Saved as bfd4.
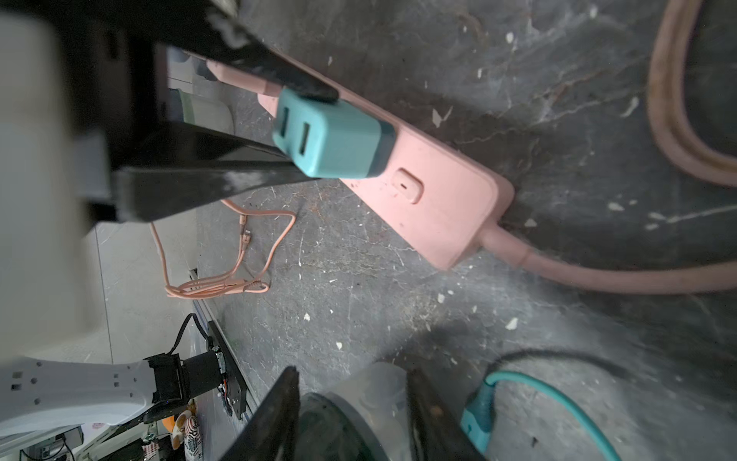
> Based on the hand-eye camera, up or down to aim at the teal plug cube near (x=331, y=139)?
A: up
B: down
A: up
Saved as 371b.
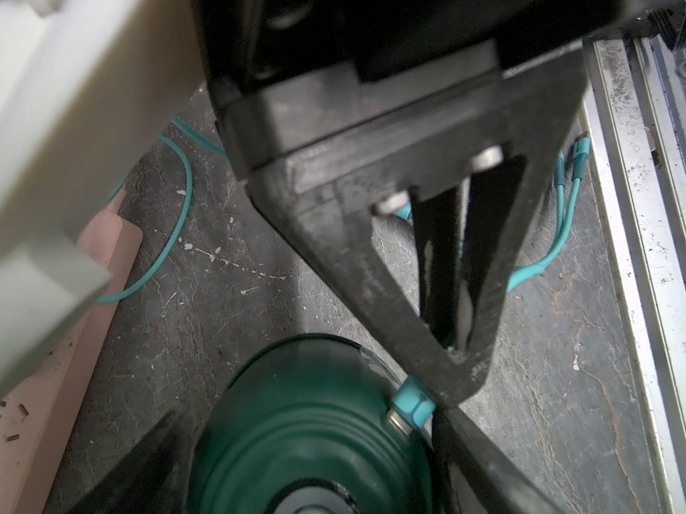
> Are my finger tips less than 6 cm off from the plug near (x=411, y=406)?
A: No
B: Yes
B: Yes
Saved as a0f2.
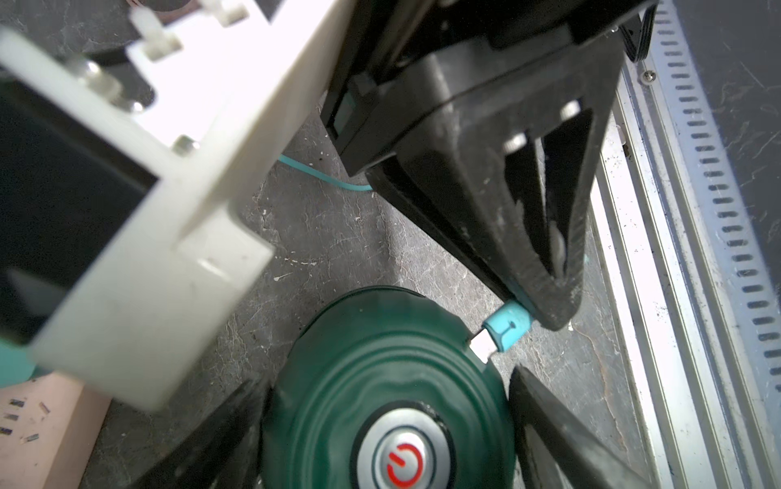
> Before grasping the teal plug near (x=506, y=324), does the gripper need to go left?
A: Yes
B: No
B: No
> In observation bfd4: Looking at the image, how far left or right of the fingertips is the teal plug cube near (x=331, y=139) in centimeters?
left by 1.1 cm
